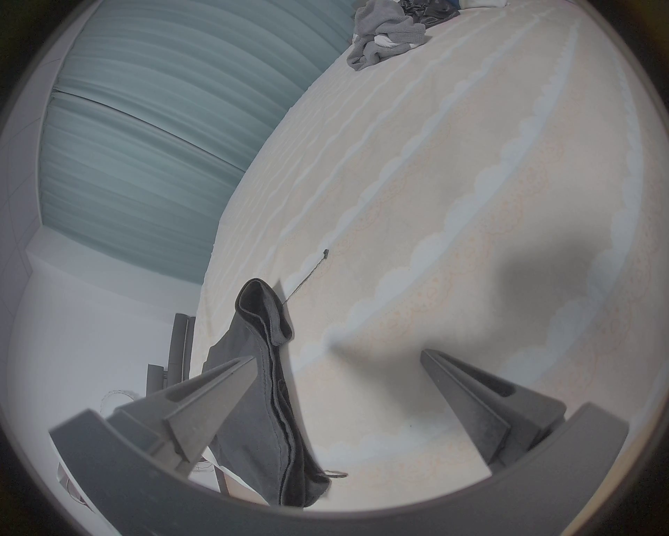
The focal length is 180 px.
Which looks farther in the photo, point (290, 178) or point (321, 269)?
point (290, 178)

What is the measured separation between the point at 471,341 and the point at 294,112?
0.93m

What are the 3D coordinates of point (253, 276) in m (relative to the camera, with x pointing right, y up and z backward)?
(-0.126, -0.012, -0.269)

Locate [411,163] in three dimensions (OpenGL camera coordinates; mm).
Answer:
(59, 80, -120)

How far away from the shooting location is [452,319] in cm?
7.5

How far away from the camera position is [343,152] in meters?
0.20

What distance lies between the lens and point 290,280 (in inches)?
7.28

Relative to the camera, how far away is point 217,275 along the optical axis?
1.671 ft

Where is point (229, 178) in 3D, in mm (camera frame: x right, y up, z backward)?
(-874, 747, -1284)

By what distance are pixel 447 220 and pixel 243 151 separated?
5.220 ft

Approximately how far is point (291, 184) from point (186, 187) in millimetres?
1591

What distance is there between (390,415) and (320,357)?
0.06 meters

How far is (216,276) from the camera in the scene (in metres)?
0.52

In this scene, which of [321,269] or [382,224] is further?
[321,269]

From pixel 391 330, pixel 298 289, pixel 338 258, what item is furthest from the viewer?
pixel 298 289

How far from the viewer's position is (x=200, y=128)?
0.92 meters

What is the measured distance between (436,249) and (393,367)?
0.07m

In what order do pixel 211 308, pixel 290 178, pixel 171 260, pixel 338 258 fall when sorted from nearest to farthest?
pixel 338 258 → pixel 290 178 → pixel 211 308 → pixel 171 260

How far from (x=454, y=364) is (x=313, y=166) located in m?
0.27

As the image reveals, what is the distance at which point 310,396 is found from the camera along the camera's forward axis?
118 millimetres

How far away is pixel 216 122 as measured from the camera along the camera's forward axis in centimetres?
93.6

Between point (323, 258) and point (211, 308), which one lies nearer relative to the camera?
point (323, 258)

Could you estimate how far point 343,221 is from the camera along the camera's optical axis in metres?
0.15
